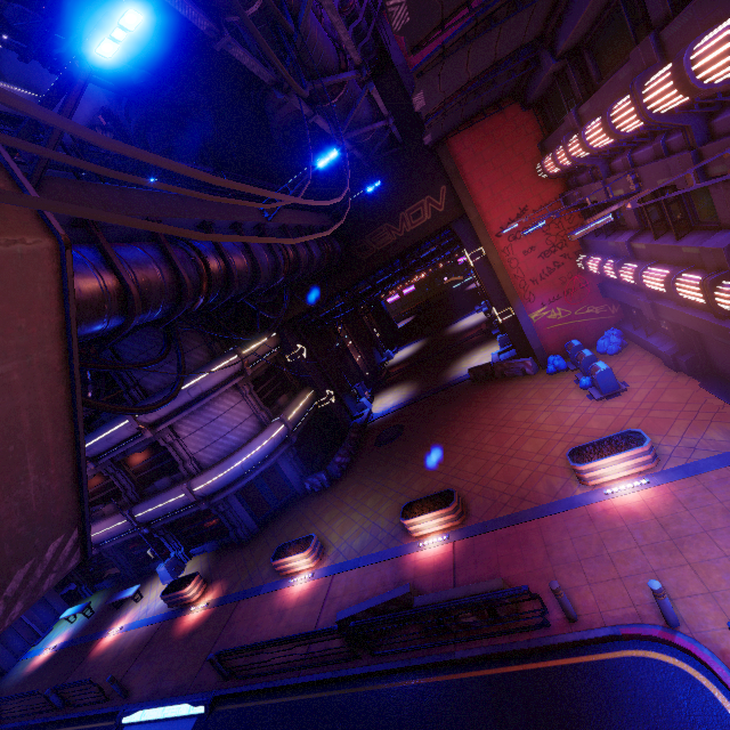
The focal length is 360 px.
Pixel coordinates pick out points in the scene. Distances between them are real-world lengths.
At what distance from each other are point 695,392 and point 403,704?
13.1 metres

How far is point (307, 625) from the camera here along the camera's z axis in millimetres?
12383

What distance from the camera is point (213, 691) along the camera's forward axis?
11953 mm

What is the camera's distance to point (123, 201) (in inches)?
286

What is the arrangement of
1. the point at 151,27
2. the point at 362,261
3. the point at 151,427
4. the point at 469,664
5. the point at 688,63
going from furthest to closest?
the point at 362,261
the point at 151,427
the point at 151,27
the point at 469,664
the point at 688,63

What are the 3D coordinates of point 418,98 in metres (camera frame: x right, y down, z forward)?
(1.56, -7.81, 10.70)

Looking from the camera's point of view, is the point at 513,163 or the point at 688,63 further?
the point at 513,163

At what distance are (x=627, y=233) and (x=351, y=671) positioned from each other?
16.7 metres

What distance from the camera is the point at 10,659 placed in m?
21.9

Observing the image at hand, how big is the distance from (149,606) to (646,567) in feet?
74.3

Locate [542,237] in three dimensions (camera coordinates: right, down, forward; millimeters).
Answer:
(8603, -6168, 17703)

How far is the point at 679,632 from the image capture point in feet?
23.4

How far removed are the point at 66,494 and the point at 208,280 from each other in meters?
5.83

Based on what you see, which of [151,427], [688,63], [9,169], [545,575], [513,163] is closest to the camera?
[9,169]

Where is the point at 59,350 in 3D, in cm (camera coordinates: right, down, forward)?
(-354, -17, 423)

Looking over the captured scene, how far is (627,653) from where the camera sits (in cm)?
743

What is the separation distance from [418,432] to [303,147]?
57.6 ft

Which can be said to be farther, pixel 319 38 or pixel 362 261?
pixel 362 261

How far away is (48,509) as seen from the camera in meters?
4.75

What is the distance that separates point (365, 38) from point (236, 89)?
6.08 metres

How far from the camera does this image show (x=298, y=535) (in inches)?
704

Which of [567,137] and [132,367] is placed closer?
[132,367]

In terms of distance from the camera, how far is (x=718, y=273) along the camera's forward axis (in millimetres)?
8531
